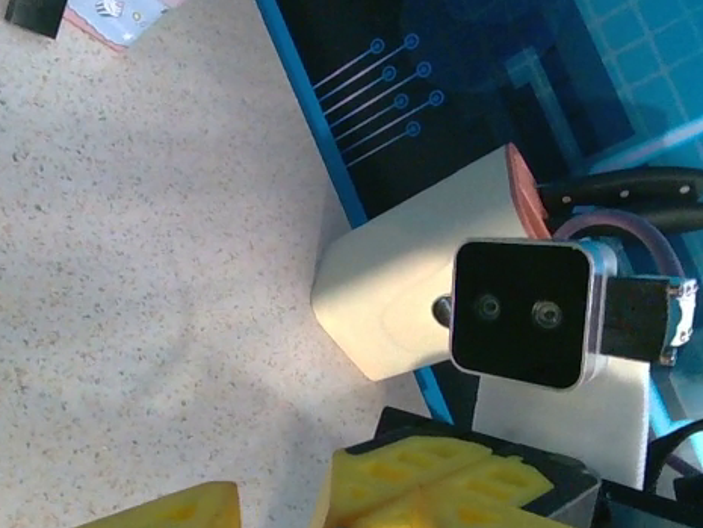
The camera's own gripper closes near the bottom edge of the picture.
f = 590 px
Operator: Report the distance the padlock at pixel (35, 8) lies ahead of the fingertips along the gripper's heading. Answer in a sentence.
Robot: The along-axis distance from the fingertips to the padlock at pixel (35, 8) works out to 13.3 in.
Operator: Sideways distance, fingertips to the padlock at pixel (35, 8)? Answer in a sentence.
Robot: The arm's lateral step to align the jaws with the padlock at pixel (35, 8) is 7.2 in left.
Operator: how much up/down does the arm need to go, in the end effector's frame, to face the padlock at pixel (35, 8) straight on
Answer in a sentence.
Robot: To bring the jaws onto the padlock at pixel (35, 8) vertically in the wrist view, the gripper should travel 2.7 in up.
